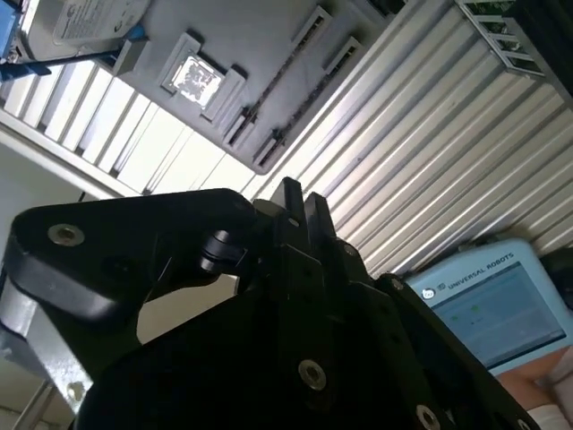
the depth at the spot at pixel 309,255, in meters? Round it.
The camera sees the spot at pixel 309,255 at a depth of 0.11 m.
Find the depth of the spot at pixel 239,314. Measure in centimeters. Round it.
The distance from the camera to the spot at pixel 239,314 is 8 cm.
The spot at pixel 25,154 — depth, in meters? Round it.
The z-distance from the camera to the spot at pixel 25,154 is 0.37 m.
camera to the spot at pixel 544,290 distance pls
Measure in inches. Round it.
The distance between the lens and the spot at pixel 544,290 is 17 in.
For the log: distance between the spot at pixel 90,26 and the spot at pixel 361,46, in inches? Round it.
The segment joining the spot at pixel 90,26 and the spot at pixel 361,46 has a length of 8 in.
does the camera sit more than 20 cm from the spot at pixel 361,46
Yes.
